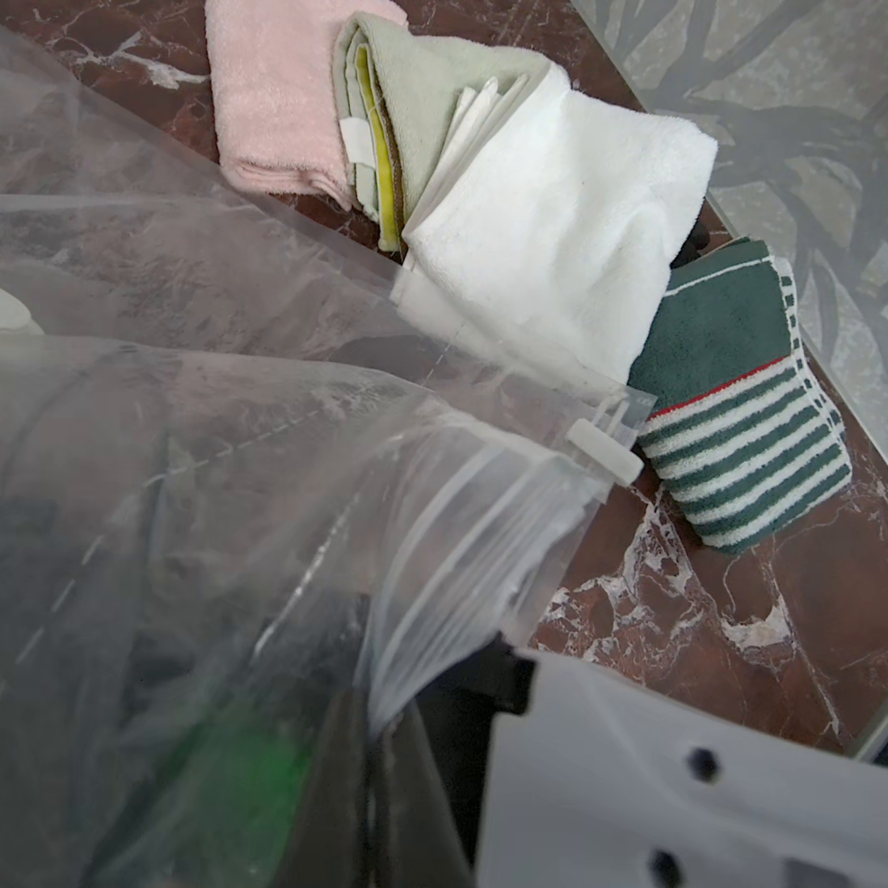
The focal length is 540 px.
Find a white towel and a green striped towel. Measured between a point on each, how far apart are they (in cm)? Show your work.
White towel: pixel (552, 220), depth ≈ 37.7 cm
Green striped towel: pixel (741, 439), depth ≈ 37.8 cm
Gap across the image ≈ 19.4 cm
Depth gap = 37.8 − 37.7 = 0.1 cm
Total distance = √(gap across the image² + depth gap²) = √(19.4² + 0.1²) = 19.4 cm
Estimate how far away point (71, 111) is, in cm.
35.6
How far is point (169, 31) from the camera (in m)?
0.403
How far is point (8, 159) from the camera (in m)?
0.331
